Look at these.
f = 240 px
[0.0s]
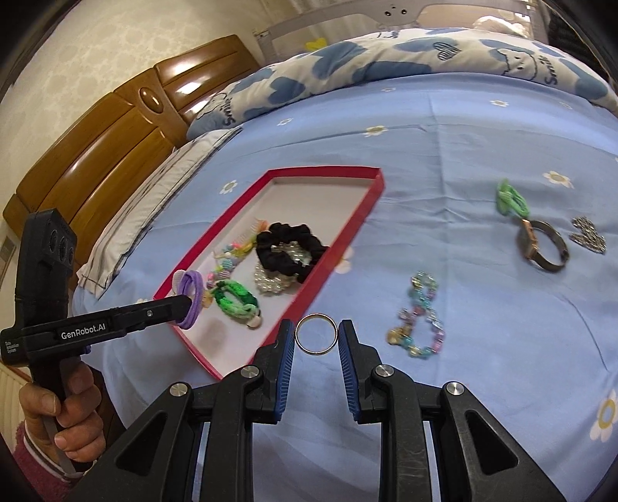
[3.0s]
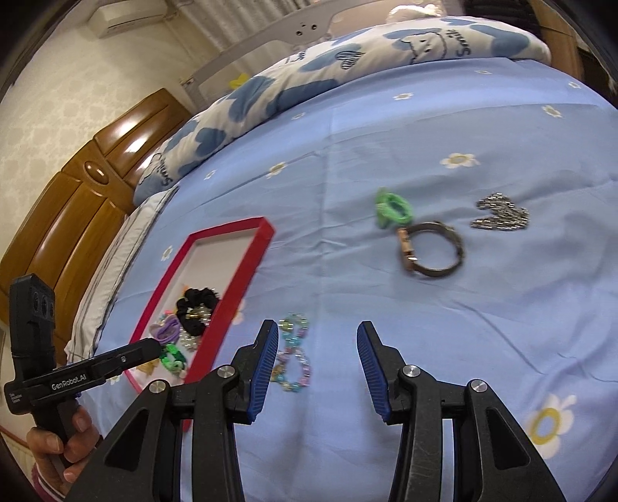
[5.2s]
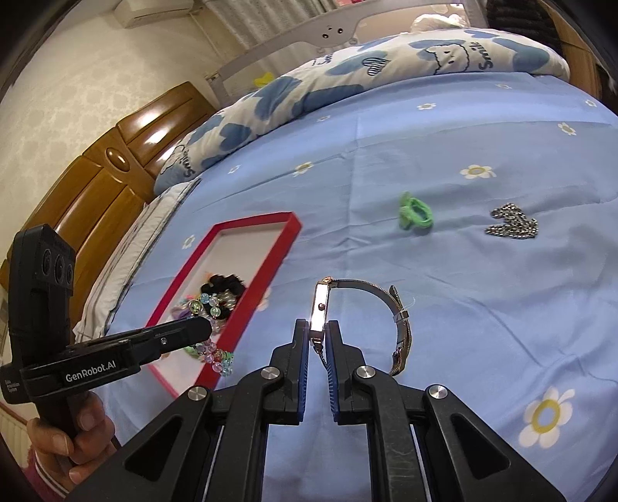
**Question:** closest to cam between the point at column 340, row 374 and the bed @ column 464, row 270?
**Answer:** The point at column 340, row 374

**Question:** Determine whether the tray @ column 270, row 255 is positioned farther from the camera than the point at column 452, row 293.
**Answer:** Yes

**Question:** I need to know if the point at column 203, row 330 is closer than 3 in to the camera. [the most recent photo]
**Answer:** No

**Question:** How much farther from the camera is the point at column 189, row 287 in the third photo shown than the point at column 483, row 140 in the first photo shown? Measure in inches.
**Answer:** 4.8 in

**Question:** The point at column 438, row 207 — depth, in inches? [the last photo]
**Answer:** 9.7 in

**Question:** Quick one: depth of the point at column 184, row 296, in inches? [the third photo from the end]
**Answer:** 6.9 in

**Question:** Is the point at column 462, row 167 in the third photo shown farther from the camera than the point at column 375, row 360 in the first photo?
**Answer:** Yes

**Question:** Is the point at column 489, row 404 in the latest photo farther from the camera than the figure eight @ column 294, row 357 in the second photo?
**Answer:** No

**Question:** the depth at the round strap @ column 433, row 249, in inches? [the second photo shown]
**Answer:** 7.8 in

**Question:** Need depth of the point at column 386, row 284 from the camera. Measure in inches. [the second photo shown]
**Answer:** 7.9 in

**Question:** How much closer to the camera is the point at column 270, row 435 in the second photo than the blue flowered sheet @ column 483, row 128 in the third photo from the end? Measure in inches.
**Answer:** 5.1 in

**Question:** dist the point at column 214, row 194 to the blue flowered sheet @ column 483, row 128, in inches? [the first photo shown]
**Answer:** 21.9 in

